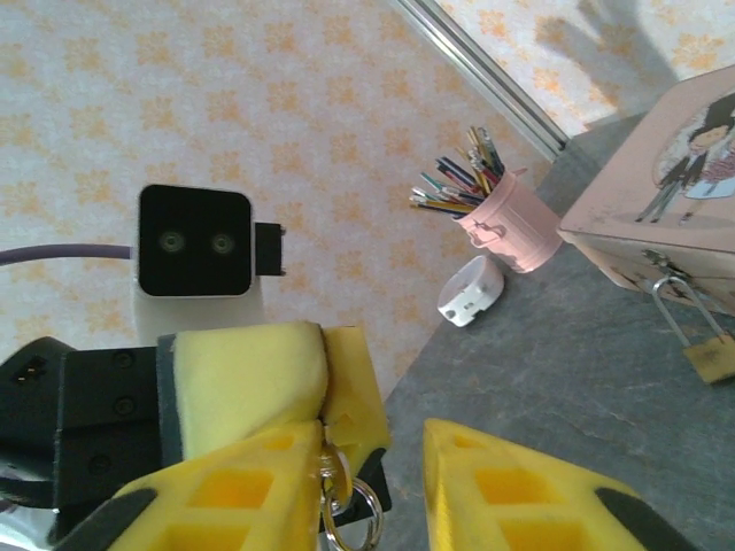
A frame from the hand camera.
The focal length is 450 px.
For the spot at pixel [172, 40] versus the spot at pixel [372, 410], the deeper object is the spot at pixel [172, 40].
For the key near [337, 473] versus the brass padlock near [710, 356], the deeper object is the brass padlock.
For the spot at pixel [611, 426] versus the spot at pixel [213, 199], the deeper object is the spot at pixel [611, 426].
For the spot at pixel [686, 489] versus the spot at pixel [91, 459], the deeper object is the spot at pixel [686, 489].
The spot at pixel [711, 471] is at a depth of 10.5 inches.
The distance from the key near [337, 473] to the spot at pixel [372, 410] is 0.9 inches.
